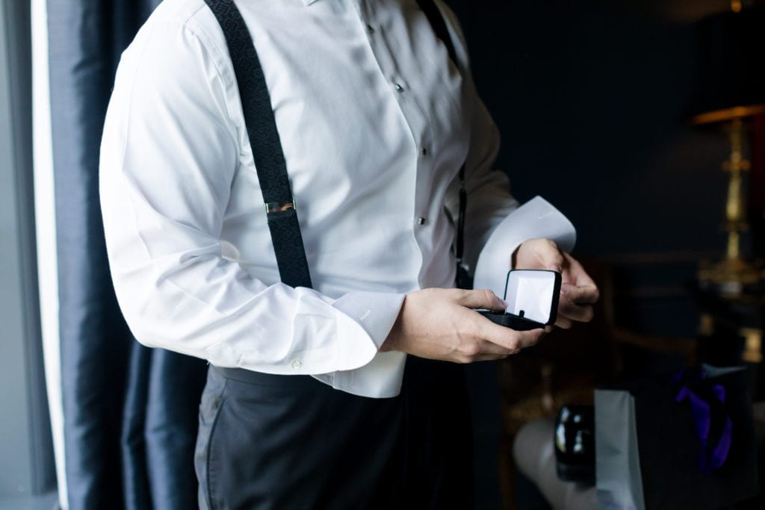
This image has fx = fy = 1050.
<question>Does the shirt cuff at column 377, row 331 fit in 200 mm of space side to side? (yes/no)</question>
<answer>yes</answer>
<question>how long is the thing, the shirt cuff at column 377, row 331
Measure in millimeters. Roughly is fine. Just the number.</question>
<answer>115</answer>
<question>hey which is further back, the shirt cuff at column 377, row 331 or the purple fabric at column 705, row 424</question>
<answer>purple fabric</answer>
